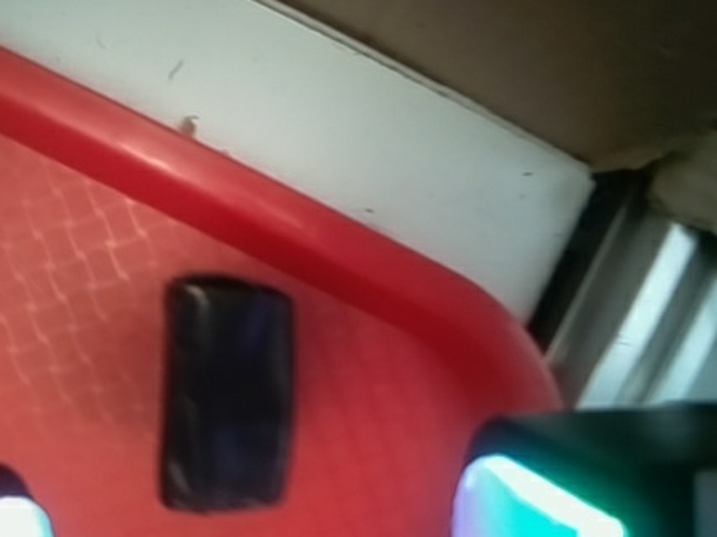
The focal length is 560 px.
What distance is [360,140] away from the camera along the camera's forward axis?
162 millimetres

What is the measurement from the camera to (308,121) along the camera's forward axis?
158 millimetres

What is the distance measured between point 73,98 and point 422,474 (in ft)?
0.450

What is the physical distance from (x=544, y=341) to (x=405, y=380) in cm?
4.2

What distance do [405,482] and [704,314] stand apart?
0.093m

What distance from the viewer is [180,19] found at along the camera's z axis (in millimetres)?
149

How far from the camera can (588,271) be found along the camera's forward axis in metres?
0.167

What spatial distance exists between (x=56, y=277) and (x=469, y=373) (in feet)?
0.376

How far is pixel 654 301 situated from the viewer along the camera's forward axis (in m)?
0.156

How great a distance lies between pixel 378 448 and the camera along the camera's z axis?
0.160 metres

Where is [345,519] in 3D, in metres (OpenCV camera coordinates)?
(-0.003, 0.073, 0.159)

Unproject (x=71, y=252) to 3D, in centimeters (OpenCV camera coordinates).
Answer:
(-7.6, -0.5, 13.9)

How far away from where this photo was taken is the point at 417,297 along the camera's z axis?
0.141 m

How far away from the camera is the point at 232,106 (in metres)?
0.153

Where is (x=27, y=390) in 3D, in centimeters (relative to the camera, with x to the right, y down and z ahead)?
(-9.0, 3.3, 13.7)

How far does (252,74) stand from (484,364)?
0.329ft

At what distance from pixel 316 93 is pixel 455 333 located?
0.076 metres

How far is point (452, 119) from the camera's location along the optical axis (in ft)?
0.550
